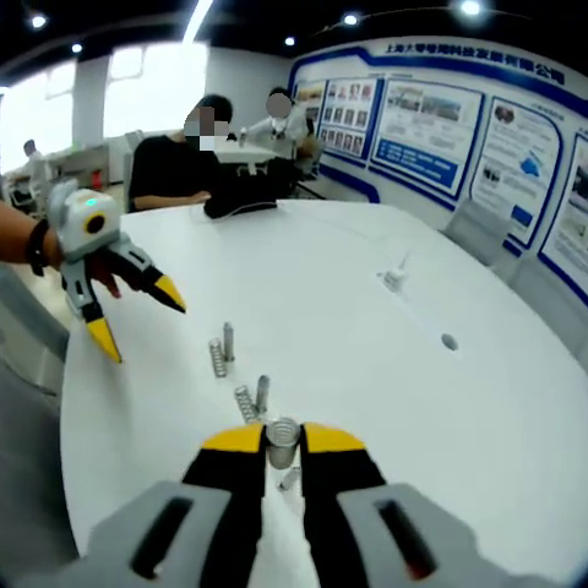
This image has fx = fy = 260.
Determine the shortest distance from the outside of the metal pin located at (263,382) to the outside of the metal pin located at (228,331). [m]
0.070
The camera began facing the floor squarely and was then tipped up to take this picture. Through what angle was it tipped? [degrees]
53
